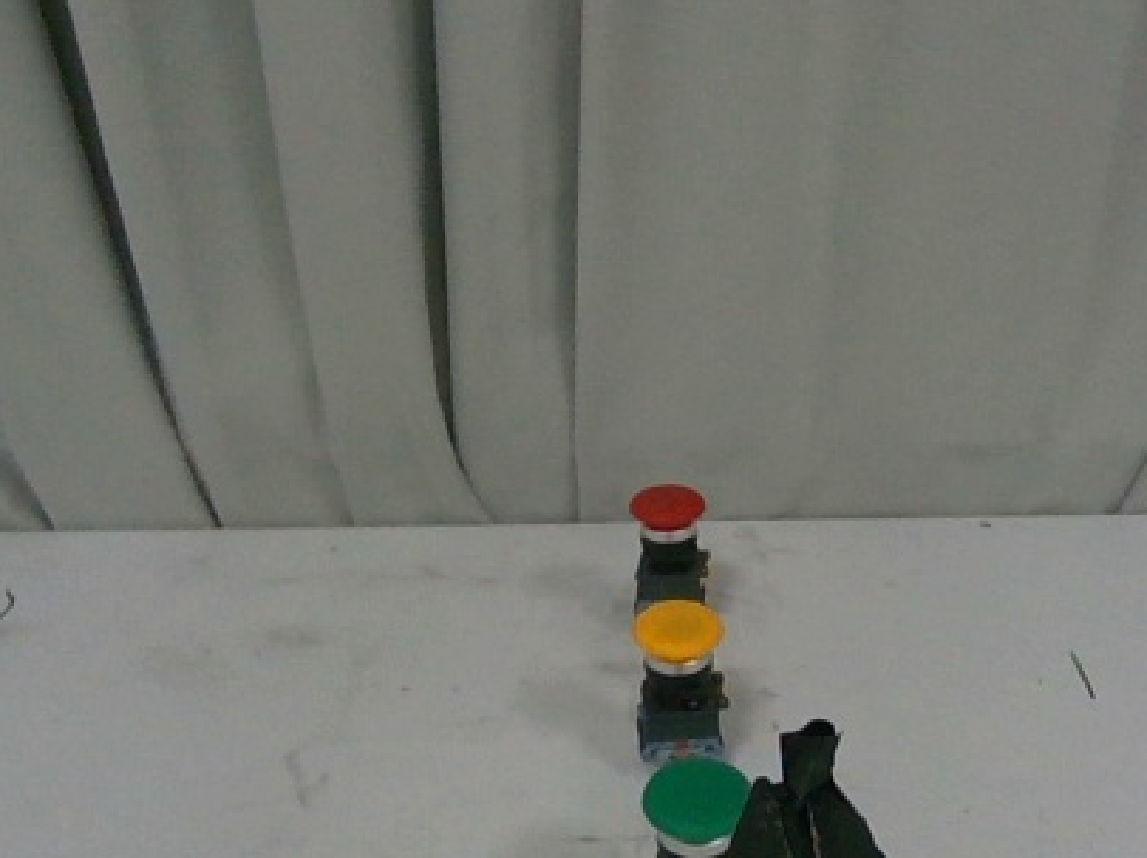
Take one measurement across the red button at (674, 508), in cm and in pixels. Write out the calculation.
Physical span ≈ 3.7 cm
Edge pixels: (630, 508), (703, 508)
Apparent span = 703 - 630 = 73 px
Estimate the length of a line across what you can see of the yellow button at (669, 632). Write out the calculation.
Physical span ≈ 3.7 cm
Edge pixels: (635, 632), (723, 632)
Apparent span = 723 - 635 = 88 px
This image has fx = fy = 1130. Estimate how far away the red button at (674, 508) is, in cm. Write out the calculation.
Distance from the camera = focal length × physical span / apparent span = 1130 × 3.7 / 73 = 57.3 cm
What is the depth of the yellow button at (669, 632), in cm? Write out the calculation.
Distance from the camera = focal length × physical span / apparent span = 1130 × 3.7 / 88 = 47.5 cm
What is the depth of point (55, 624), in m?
0.621
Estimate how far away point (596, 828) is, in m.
0.476
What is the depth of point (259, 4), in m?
0.513
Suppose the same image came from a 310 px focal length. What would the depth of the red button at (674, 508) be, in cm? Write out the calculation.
Distance from the camera = focal length × physical span / apparent span = 310 × 3.7 / 73 = 15.7 cm
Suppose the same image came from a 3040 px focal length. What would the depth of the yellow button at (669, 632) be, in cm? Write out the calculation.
Distance from the camera = focal length × physical span / apparent span = 3040 × 3.7 / 88 = 127.8 cm
